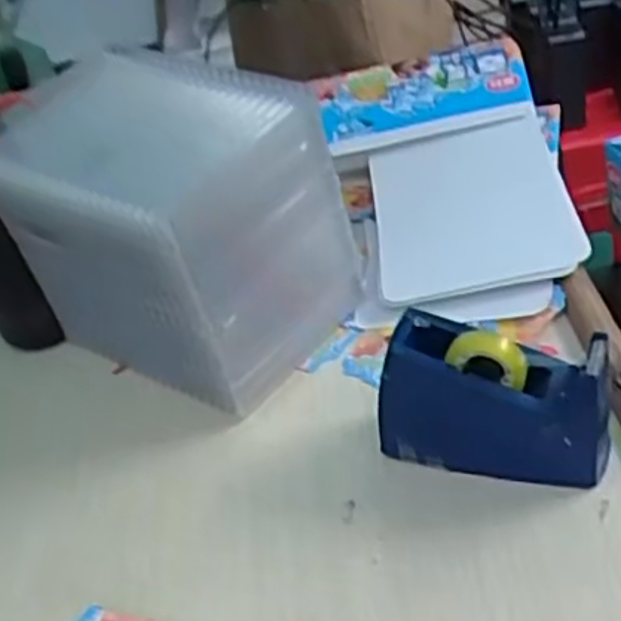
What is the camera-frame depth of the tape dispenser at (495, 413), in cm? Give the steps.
Opposite edges: (378, 388), (610, 416)
Actual size parallel to the image plane ≈ 14.1 cm
Size in pixels = √((610 − 378)² + (416 − 388)²) = 234 px
Focal length ≈ 900 px
Depth = focal length × actual size / size in pixels = 900 × 14.1 / 234 = 54.2 cm
